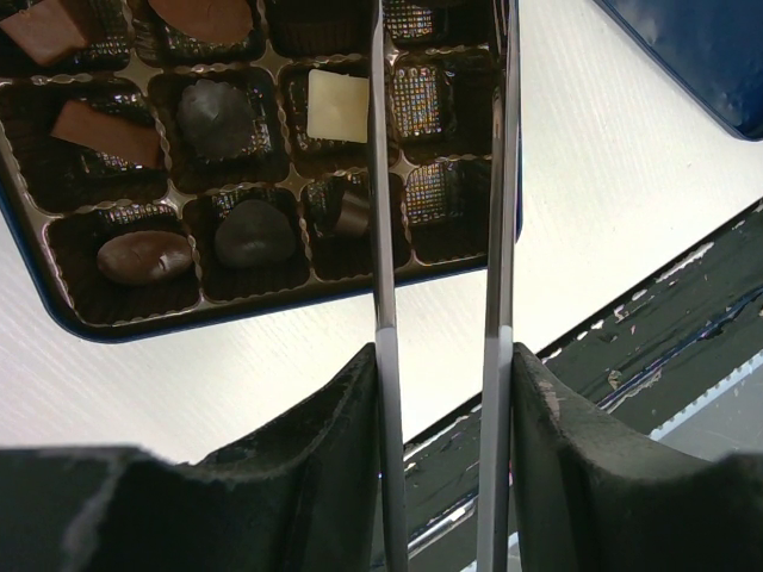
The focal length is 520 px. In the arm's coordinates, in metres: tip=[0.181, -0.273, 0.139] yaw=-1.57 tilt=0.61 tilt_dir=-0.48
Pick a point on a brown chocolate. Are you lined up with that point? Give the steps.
Brown chocolate: at (88, 128)
Where the gripper would land, going straight down: (391, 274)
Gap right in the image ≈ -0.105 m
Gap up in the image ≈ 0.060 m
Image right, in the arm's axes = (cos(yaw), sin(yaw)) = (cos(-1.57), sin(-1.57)) = (0.001, -1.000)
Image up, in the arm's axes = (-sin(yaw), cos(yaw)) = (1.000, 0.001)
Move = gap right · image right + gap up · image up = -0.105 · (0.001, -1.000) + 0.060 · (1.000, 0.001) = (0.060, 0.105) m
Target = tip + move = (0.181, -0.273) + (0.060, 0.105) = (0.241, -0.168) m
Distance to move = √(0.060² + 0.105²) = 0.121 m
Lined up (within 0.02 m)? 0.121 ≥ 0.02, so no
